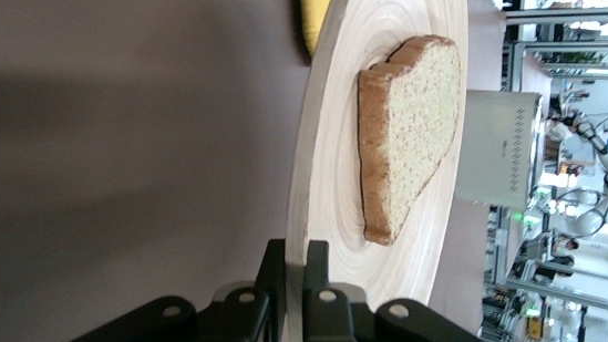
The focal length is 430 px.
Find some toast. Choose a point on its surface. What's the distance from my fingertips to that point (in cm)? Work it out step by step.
Where the fingertips would meet: at (296, 280), depth: about 16.4 cm
Toast: at (409, 136), depth: about 25.0 cm
Forward = object depth - fingertip depth = 25.0 - 16.4 = 8.6 cm
Right of the fingertips: about 6.0 cm
Down from the fingertips: about -5.2 cm
Straight-line distance = sqrt(forward^2 + right^2 + down^2) = sqrt(8.6^2 + 6.0^2 + (-5.2)^2) = 11.7 cm
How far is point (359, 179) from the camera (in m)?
0.237
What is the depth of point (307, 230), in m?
0.142
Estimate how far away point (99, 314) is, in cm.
26.3
